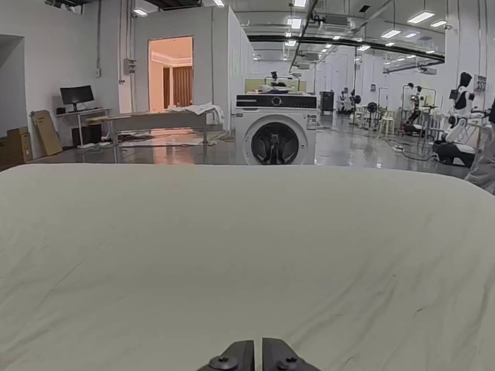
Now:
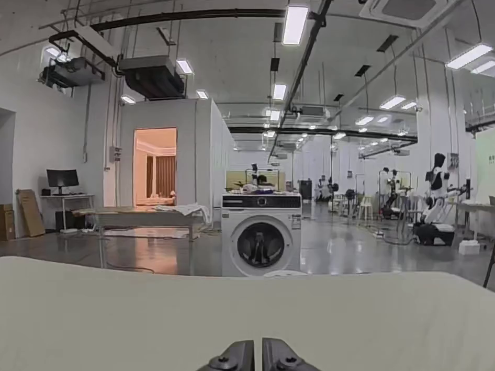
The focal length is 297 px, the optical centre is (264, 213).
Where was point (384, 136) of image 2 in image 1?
[411, 53]
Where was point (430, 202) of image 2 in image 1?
[453, 121]
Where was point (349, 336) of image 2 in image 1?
[348, 215]
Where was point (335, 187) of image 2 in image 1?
[357, 99]
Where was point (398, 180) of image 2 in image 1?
[423, 97]
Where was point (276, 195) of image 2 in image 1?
[292, 95]
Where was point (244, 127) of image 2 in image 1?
[264, 36]
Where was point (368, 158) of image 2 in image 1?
[393, 73]
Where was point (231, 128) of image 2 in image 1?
[250, 37]
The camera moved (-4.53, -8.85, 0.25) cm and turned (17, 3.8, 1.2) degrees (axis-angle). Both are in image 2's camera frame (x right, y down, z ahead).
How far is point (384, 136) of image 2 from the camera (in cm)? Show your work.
Same point in image 1: (411, 53)
Lens distortion: too large to triangulate
Estimated depth ≈ 802.1 cm
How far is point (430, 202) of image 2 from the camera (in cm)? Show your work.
Same point in image 1: (453, 121)
Lens distortion: too large to triangulate
Estimated depth ≈ 464.9 cm
